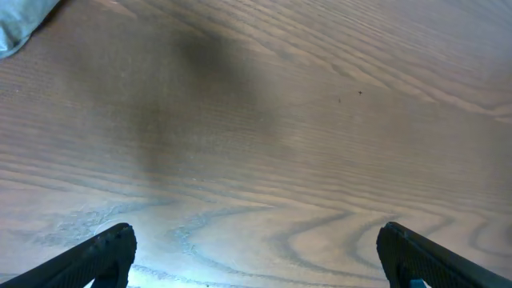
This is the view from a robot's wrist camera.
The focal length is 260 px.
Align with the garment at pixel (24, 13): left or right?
My answer: left.
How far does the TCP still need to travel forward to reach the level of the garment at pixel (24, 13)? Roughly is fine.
16 centimeters.
